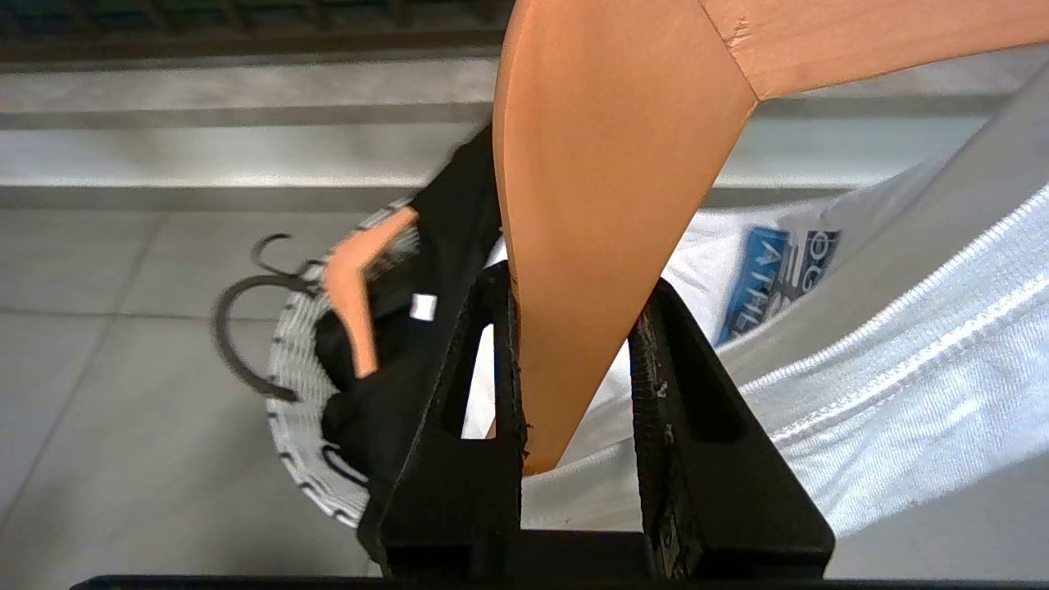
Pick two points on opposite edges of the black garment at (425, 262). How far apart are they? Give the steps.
Real size ≈ 37.4 cm
Opposite edges: (343, 457), (482, 130)
Size in the image = √((482 − 343)² + (457 − 130)²) = 355 px
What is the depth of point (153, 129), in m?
0.90
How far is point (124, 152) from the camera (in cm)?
96.0
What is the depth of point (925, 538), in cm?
67.9
